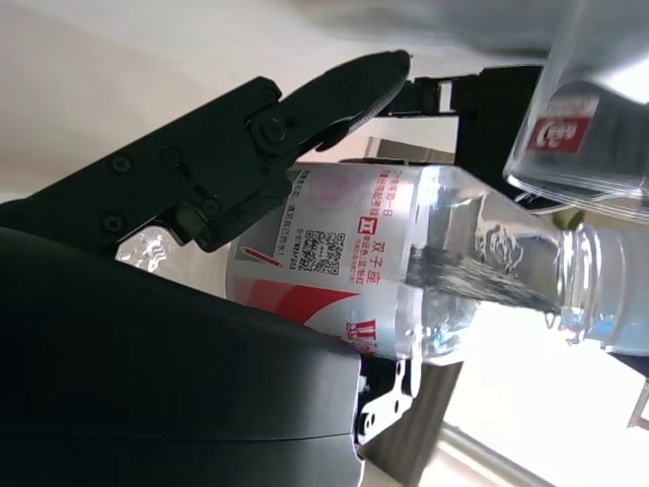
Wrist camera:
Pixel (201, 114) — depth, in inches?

Around 3.1 in.

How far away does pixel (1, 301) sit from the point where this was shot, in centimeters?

Around 4.6 cm.

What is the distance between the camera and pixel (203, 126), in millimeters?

Maybe 78 mm.

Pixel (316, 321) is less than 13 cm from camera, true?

yep

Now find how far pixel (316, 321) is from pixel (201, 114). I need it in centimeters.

5.1 cm or so.

